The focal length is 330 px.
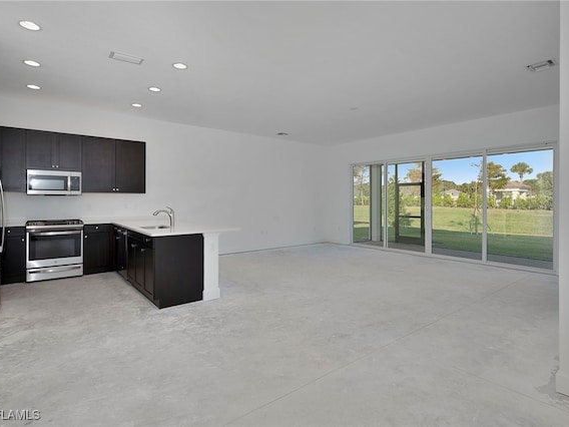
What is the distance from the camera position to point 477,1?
2.53m

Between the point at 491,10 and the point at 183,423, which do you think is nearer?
the point at 183,423

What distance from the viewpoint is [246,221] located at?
7794 millimetres

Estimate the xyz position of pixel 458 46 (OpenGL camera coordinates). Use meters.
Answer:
(1.75, 1.68, -3.27)

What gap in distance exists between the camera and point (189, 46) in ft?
11.0

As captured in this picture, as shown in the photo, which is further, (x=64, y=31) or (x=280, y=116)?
(x=280, y=116)

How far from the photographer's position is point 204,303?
12.9 ft

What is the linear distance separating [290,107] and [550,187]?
4614mm

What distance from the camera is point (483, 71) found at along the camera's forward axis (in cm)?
389

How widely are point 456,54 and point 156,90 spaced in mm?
3835

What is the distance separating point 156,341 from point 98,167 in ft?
12.8

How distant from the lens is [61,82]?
4.42 m

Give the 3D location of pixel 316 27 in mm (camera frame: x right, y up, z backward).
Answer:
(284, 1667, -2942)

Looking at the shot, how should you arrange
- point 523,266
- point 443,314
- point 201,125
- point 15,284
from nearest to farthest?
1. point 443,314
2. point 15,284
3. point 523,266
4. point 201,125

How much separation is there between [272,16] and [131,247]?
3492 mm

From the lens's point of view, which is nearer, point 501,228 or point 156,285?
point 156,285

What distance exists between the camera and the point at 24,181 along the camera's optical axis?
4984 mm

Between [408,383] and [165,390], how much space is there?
1.60 m

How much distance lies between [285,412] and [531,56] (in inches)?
166

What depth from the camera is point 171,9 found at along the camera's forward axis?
2706 mm

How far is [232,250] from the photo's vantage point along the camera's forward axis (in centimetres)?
758

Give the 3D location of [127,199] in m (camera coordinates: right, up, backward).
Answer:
(-2.89, 0.25, -6.13)

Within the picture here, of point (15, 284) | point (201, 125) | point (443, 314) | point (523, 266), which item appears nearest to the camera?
point (443, 314)
